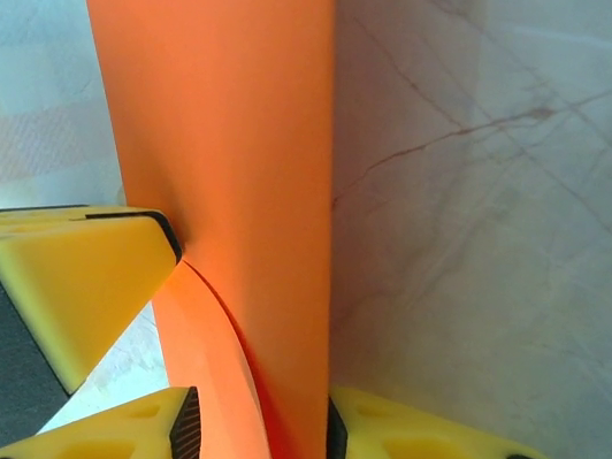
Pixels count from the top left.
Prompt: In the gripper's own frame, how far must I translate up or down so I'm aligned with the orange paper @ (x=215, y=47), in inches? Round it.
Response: 3 up

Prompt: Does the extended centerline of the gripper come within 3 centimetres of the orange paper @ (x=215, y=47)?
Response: nope

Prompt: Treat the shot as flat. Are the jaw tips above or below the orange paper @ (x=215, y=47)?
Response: below

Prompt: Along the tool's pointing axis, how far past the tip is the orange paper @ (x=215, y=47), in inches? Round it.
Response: 1

